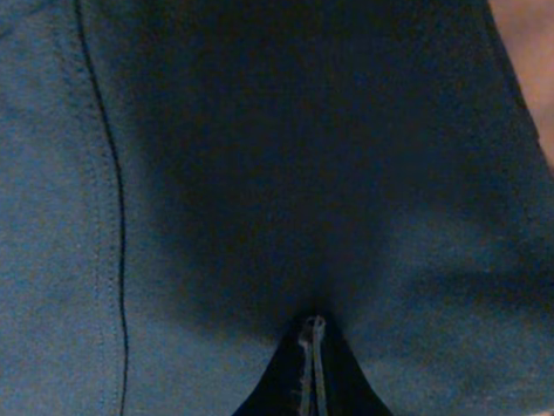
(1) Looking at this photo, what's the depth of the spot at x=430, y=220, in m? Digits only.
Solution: 0.082
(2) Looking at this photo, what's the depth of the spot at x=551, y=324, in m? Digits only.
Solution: 0.081
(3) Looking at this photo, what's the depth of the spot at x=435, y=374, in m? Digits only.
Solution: 0.090
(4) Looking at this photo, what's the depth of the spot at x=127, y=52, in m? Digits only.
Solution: 0.085
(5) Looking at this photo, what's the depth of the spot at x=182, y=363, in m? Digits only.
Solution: 0.104
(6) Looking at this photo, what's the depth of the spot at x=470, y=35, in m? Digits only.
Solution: 0.070
